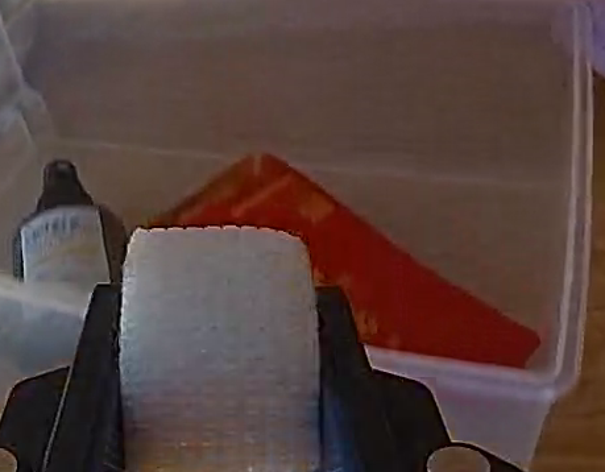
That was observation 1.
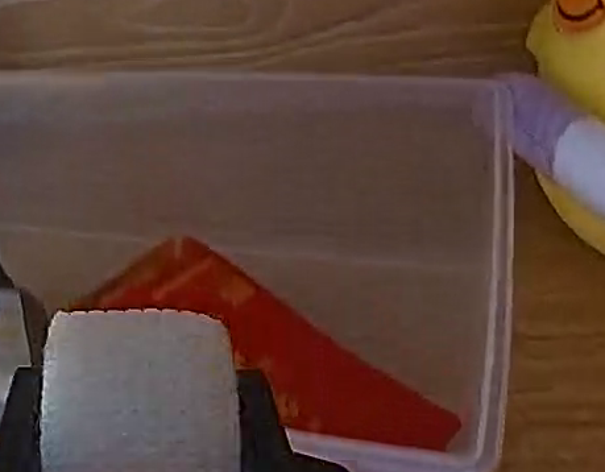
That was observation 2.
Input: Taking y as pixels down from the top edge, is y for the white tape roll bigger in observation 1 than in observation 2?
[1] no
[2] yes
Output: [1] no
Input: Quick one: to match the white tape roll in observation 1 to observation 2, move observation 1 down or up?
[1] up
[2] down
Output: [2] down
